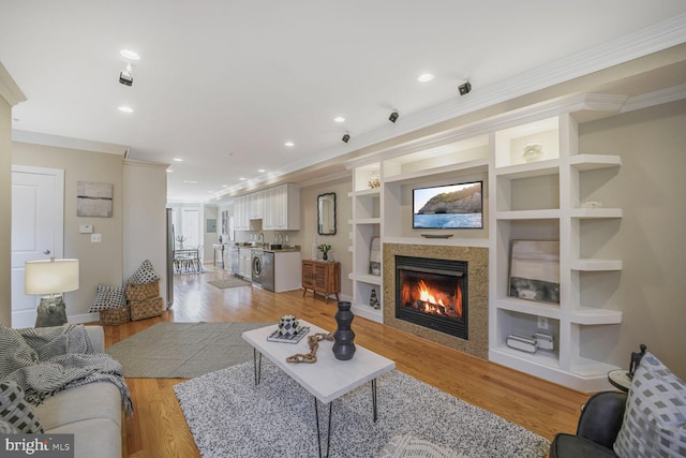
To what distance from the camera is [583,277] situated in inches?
98.7

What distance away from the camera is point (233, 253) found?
8367 millimetres

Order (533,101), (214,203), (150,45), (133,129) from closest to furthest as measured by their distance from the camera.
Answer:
(150,45), (533,101), (133,129), (214,203)

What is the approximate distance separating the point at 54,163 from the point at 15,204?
0.68 metres

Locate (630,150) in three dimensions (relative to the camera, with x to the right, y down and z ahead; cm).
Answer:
(235, -64, 231)

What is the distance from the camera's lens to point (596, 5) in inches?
65.7

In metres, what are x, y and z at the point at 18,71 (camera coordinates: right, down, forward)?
(-2.63, -1.28, 2.29)

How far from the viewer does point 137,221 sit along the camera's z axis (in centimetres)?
464

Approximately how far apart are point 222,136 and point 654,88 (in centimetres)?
441

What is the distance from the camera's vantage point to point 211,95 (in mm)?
2729

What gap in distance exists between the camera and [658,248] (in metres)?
2.20

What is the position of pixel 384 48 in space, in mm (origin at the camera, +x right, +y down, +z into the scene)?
(300, -1310, 2053)

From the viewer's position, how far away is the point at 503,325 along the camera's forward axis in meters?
2.89

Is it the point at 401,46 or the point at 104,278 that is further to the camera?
the point at 104,278

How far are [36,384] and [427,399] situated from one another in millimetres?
2462

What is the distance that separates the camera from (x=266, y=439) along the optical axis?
5.86ft

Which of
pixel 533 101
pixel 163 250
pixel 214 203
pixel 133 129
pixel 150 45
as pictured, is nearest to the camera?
pixel 150 45

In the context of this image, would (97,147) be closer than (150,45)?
No

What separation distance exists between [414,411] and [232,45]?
2.92m

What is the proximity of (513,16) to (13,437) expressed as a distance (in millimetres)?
3102

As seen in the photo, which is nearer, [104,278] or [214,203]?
[104,278]

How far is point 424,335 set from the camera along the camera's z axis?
3445 mm

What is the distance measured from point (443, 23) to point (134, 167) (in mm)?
4920
